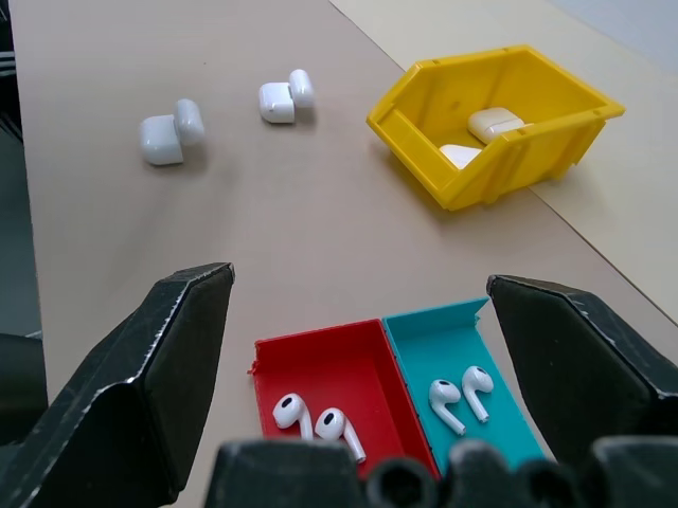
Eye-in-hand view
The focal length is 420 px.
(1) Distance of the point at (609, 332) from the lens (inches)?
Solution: Approx. 2.6 in.
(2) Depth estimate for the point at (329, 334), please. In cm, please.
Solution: Approx. 21.8 cm.
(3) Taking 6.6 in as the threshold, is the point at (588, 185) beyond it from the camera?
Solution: Yes.
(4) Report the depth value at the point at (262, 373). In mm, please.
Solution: Approx. 226 mm.
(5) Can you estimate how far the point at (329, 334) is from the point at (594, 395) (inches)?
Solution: Approx. 6.3 in.
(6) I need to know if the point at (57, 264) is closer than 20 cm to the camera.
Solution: No.
